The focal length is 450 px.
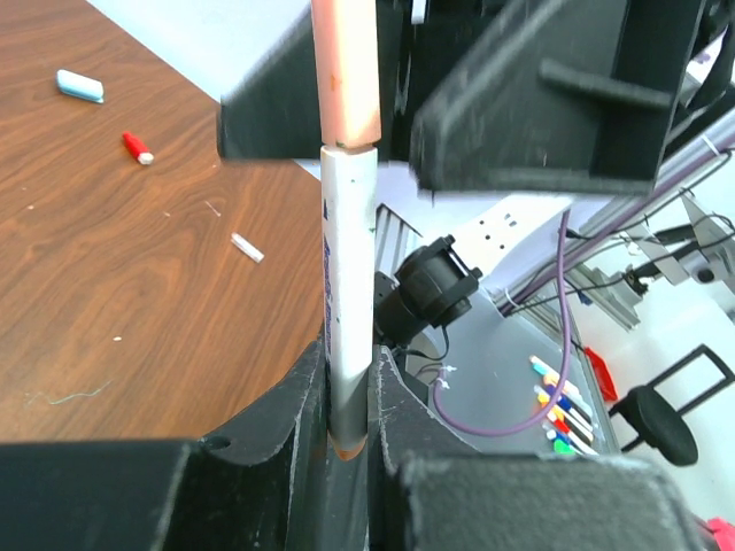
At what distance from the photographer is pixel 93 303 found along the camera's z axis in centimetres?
35.9

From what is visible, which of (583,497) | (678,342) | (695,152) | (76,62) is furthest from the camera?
(678,342)

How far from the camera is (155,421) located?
33.4 cm

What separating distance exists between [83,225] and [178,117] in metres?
0.252

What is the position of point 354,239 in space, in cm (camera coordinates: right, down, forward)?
(-0.5, -0.9, 10.3)

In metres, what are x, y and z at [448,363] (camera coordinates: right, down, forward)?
(0.104, 0.119, 0.633)

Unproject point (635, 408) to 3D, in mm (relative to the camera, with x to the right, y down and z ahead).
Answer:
(995, 492, 1691)

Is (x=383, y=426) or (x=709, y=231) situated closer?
(x=383, y=426)

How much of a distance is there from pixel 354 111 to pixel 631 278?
1.452m

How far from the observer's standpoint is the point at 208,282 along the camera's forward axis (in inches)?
17.70

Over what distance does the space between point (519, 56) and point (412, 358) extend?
0.525 metres

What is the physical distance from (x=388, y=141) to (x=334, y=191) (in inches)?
2.79

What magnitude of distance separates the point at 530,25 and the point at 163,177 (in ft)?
1.633

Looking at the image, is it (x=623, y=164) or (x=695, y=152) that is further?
(x=695, y=152)

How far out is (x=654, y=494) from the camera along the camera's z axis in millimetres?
33

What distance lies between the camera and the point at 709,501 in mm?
1797

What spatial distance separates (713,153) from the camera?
59.4 centimetres

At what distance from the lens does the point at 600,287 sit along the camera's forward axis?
1.315 m

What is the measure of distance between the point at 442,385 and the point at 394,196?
0.358 metres

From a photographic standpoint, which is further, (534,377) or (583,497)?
(534,377)

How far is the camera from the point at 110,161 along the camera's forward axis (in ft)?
1.522

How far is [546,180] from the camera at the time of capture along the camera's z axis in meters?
0.104

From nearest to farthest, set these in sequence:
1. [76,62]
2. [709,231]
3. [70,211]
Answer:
[70,211]
[76,62]
[709,231]
